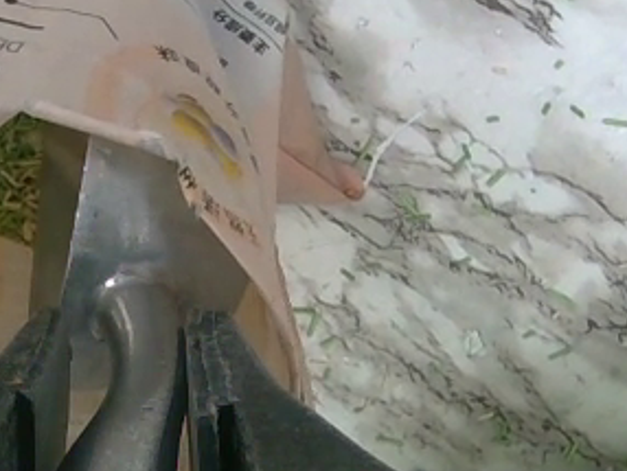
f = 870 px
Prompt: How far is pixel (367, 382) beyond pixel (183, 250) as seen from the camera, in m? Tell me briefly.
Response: 0.203 m.

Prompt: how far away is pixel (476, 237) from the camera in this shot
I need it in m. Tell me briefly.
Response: 0.340 m.

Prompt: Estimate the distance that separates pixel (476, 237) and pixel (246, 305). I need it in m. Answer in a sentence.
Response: My estimate is 0.193 m.

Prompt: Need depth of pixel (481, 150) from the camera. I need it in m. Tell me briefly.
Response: Roughly 0.332 m.

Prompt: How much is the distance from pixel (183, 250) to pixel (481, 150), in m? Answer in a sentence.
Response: That's roughly 0.201 m.

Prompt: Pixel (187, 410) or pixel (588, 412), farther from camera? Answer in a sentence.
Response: Pixel (588, 412) is the more distant one.

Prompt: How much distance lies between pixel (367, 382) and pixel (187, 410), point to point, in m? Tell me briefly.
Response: approx 0.241 m

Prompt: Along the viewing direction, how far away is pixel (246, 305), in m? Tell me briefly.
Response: 0.161 m, roughly.

